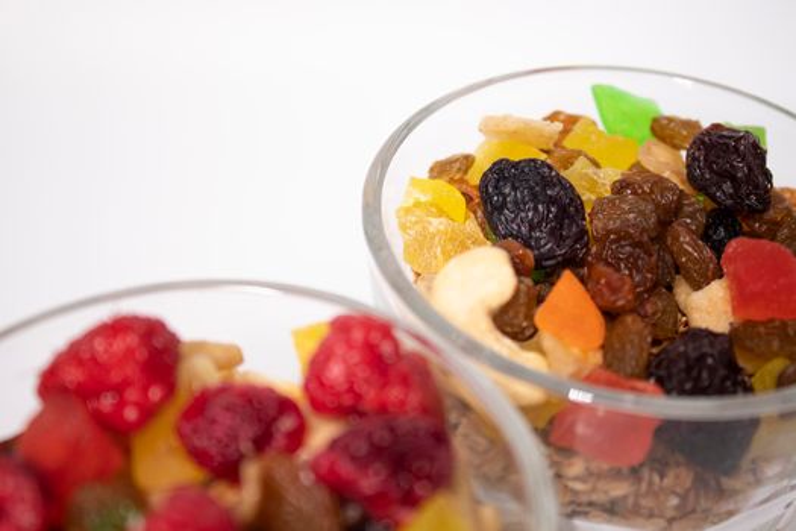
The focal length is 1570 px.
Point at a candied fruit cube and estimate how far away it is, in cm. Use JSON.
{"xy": [435, 237], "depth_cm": 30.3}
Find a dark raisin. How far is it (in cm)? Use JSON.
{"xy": [704, 378], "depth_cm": 26.8}
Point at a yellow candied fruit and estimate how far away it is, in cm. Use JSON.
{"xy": [162, 452], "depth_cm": 23.6}
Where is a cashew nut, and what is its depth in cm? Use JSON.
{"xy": [478, 307], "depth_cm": 27.3}
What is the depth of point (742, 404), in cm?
25.8
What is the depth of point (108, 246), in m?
0.41
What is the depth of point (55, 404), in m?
0.24
